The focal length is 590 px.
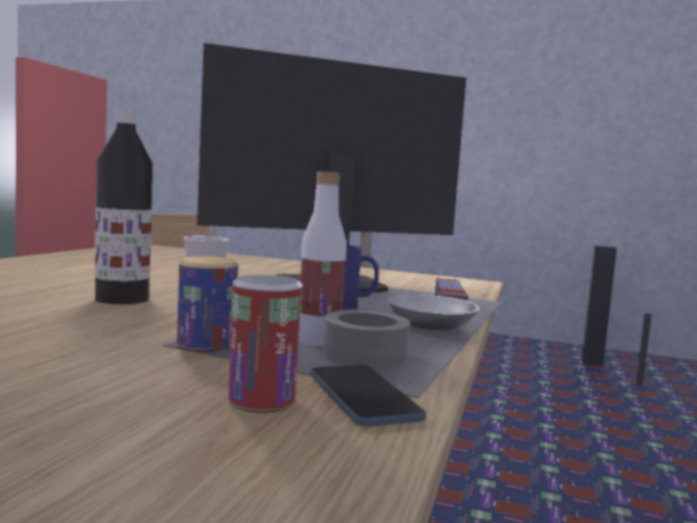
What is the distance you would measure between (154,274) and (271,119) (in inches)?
16.42

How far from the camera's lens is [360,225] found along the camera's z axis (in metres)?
1.264

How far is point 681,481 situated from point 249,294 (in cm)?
230.1

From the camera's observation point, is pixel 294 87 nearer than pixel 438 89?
Yes

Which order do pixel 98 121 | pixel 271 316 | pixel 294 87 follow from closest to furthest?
1. pixel 271 316
2. pixel 294 87
3. pixel 98 121

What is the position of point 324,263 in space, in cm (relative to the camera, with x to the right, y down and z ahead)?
(-3.1, 0.3, 76.8)

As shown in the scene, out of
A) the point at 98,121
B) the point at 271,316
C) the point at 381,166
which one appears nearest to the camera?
the point at 271,316

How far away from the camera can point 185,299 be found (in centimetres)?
71.6

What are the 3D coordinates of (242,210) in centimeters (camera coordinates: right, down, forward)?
(-21.5, -10.3, 118.0)

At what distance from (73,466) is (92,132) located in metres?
1.862

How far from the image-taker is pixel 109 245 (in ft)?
3.079

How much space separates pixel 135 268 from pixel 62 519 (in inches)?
25.02

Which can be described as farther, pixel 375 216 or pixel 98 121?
pixel 98 121

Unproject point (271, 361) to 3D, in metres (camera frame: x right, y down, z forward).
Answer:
(-0.071, 0.092, 0.540)

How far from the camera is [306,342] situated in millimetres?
786

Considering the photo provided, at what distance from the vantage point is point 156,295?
3.424 ft

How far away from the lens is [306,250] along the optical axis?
0.776 m

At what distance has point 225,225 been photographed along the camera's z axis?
1174 millimetres

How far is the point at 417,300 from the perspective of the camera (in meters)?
1.005

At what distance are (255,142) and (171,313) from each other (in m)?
0.419

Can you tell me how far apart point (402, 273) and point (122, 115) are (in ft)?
2.657

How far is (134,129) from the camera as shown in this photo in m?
0.953

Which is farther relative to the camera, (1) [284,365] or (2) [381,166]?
(2) [381,166]
